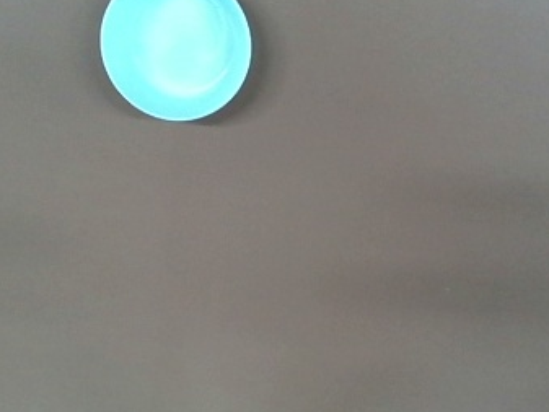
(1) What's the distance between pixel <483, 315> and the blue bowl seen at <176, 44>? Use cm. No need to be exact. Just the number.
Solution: 39
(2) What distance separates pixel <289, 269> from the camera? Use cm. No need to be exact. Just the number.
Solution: 61
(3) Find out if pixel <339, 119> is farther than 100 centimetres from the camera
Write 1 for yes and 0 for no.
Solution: 0
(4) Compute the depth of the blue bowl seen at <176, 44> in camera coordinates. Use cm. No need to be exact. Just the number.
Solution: 54
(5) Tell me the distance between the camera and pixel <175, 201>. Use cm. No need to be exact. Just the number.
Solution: 59
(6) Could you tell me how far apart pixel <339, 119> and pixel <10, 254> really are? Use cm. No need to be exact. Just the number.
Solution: 34
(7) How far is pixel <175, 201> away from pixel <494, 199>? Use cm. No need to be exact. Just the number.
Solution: 30
